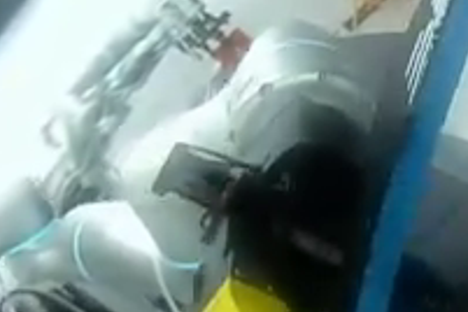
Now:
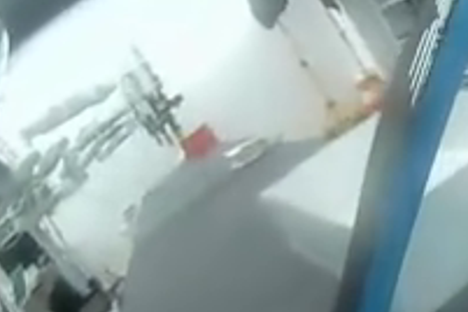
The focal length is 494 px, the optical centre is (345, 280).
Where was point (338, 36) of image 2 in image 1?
out of view
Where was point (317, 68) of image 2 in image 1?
out of view
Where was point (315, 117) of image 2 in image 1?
out of view
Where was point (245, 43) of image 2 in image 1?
out of view
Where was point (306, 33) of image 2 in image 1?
out of view
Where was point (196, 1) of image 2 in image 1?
out of view
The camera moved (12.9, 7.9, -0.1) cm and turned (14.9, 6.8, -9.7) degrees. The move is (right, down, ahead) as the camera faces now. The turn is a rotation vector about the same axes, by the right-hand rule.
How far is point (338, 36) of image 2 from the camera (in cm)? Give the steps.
Same point in image 1: out of view, so can't triangulate
Estimated depth ≈ 458.9 cm
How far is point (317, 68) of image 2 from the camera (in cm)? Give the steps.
Same point in image 1: out of view, so can't triangulate
Estimated depth ≈ 461.4 cm
